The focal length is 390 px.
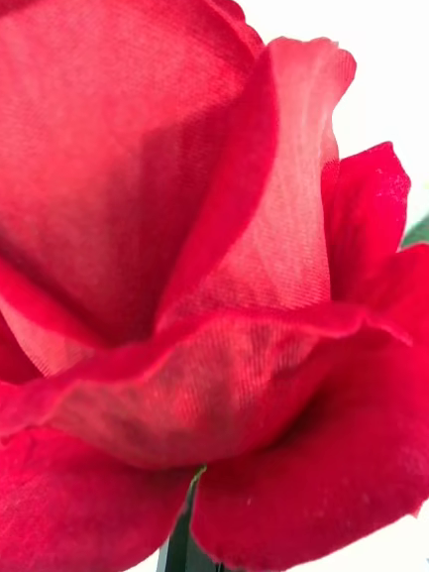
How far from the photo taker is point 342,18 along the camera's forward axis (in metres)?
0.231

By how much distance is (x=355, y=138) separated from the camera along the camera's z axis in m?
0.179

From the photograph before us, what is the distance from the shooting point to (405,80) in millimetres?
183

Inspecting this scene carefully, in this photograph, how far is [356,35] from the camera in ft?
0.758

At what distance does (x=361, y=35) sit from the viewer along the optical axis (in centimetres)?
23.1

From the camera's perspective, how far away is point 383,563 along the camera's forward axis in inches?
14.86

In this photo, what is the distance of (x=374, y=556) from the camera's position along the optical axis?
368mm

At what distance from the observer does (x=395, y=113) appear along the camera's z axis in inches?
6.98
